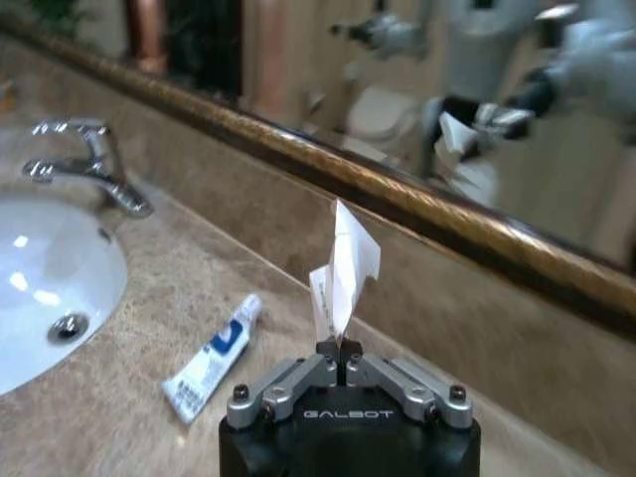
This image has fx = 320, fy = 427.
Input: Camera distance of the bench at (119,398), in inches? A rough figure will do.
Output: 14
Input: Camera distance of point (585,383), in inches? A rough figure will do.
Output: 13
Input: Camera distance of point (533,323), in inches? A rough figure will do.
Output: 13
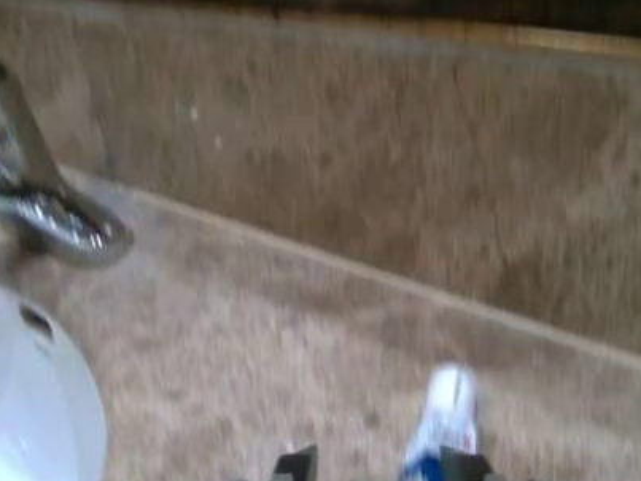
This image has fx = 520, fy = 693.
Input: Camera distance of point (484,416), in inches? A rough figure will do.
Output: 11
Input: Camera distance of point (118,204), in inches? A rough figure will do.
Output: 19
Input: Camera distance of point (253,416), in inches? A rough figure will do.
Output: 11
